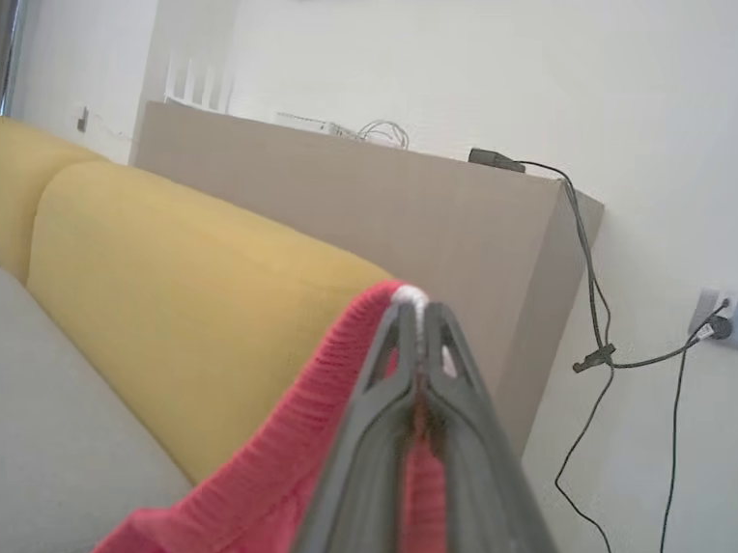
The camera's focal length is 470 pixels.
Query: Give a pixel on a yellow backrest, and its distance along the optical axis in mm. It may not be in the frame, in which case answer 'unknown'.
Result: (186, 293), 802 millimeters
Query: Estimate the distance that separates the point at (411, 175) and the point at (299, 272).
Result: 324 millimeters
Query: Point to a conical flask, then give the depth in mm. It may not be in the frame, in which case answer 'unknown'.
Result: unknown
